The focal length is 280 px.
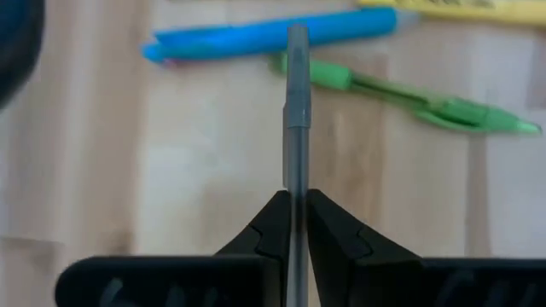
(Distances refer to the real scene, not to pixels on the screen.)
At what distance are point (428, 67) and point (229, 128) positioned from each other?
11.2 cm

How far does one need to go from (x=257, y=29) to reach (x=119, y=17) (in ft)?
0.278

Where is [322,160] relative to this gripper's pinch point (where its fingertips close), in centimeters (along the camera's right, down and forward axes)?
(1.6, -1.7, 4.0)

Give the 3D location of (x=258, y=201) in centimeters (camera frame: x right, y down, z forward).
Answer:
(-0.9, 2.5, 15.0)

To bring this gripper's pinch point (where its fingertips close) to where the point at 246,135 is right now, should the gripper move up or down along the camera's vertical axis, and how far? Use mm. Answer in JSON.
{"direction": "up", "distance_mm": 31}

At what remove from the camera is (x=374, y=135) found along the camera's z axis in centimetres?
14.8

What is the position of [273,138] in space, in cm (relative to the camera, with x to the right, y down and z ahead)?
(-0.1, -1.0, 15.1)

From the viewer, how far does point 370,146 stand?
0.485 feet

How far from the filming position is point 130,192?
0.155m

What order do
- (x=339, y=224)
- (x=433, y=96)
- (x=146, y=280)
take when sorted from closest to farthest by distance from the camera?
1. (x=146, y=280)
2. (x=339, y=224)
3. (x=433, y=96)

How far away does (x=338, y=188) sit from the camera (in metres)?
0.148

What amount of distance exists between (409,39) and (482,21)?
3.9 centimetres

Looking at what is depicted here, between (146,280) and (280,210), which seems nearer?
(146,280)

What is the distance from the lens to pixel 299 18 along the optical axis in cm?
14.4

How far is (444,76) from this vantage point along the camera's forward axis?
14.7 centimetres

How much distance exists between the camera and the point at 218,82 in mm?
154

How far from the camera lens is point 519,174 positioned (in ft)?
0.468

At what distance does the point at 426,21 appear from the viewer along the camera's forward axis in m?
0.148

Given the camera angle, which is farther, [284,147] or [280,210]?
[284,147]

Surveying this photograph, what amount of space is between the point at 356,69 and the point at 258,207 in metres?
0.092

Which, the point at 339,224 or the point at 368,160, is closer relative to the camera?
the point at 339,224

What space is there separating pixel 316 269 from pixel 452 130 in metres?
0.112

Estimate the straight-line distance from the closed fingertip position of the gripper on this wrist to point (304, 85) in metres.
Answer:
0.047

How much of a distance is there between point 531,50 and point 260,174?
0.158 metres

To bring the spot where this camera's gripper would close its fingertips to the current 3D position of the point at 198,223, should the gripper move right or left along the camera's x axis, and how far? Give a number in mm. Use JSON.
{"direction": "left", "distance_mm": 52}

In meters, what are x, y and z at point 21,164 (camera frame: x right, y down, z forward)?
(-0.148, 0.005, 0.159)

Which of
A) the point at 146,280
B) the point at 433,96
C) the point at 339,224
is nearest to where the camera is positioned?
the point at 146,280
